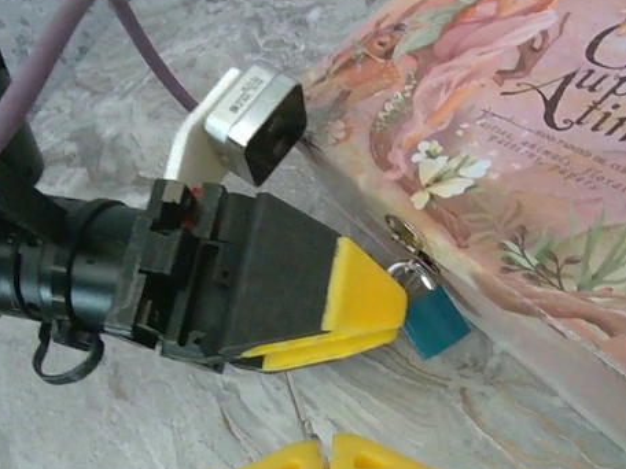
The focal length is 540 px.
How far apart, point to point, are the small teal padlock at pixel (434, 322) and the key at pixel (299, 412)?
93 mm
What's the depth of the pink storybook box at pixel (593, 210) in this frame?
175 mm
Figure out whether the point at (437, 162) or the point at (48, 436) is nearer the camera.
the point at (437, 162)
what depth is the small teal padlock at pixel (434, 322) at
230 mm
Tell me the distance from the viewpoint to the key at pixel (299, 412).
276 mm
What's the camera depth reading for the point at (582, 33)?
223 mm
Depth to the point at (391, 321), please.
199 mm
Compute the depth of the point at (224, 292) in camera coordinates.
195 mm
